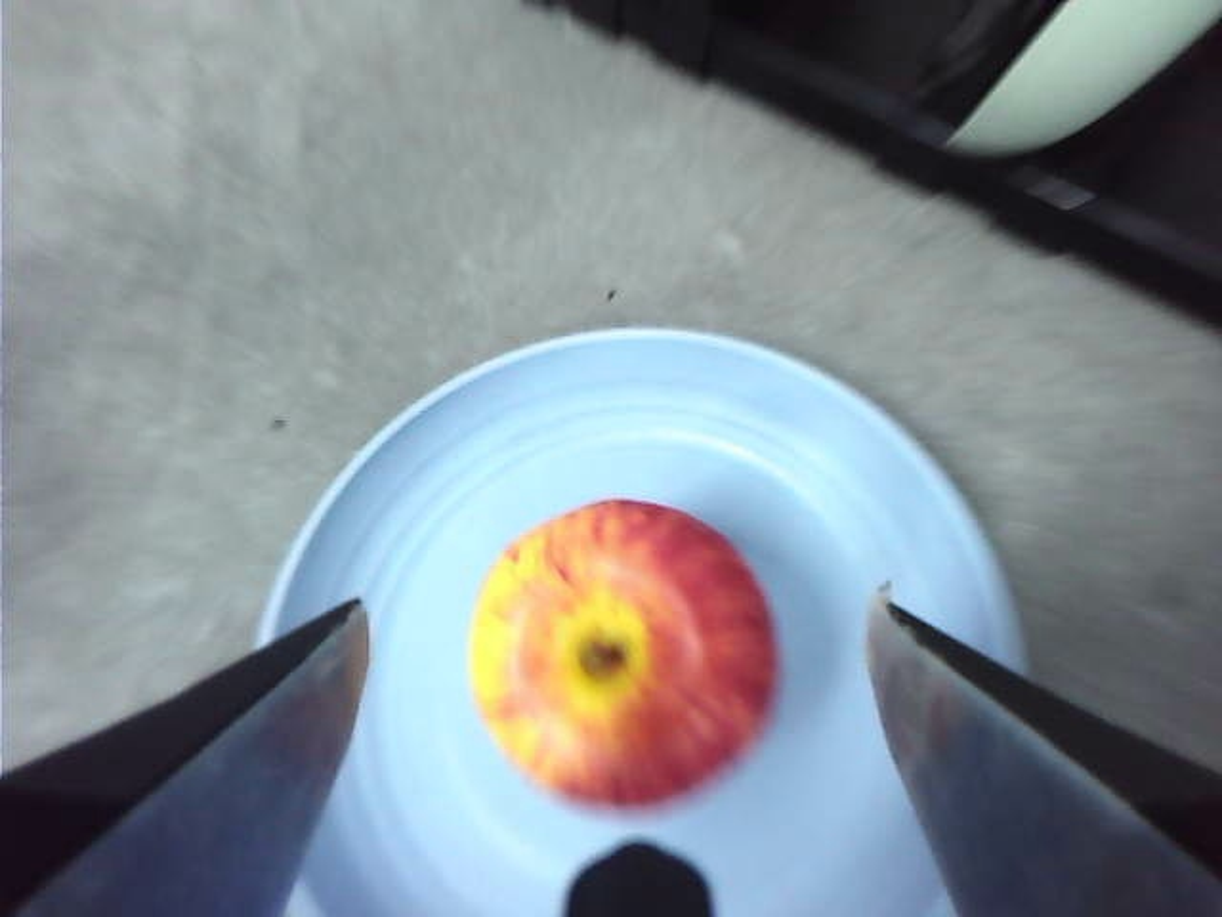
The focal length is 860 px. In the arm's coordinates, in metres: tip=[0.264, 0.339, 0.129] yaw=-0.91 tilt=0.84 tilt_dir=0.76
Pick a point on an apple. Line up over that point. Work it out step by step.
Apple: pixel (621, 652)
Spot straight below the gripper: (645, 682)
Error right in the image ≈ -0.005 m
Error up in the image ≈ 0.006 m
Image right, in the arm's axes = (cos(yaw), sin(yaw)) = (cos(-0.91), sin(-0.91)) = (0.614, -0.790)
Image up, in the arm's axes = (-sin(yaw), cos(yaw)) = (0.790, 0.614)
Move = error right · image right + error up · image up = -0.005 · (0.614, -0.790) + 0.006 · (0.790, 0.614) = (0.002, 0.008) m
Goal = tip + move = (0.264, 0.339) + (0.002, 0.008) = (0.266, 0.347) m
Distance to move = √(0.002² + 0.008²) = 0.008 m
Already lined up (within 0.02 m)? 0.008 < 0.02, so yes
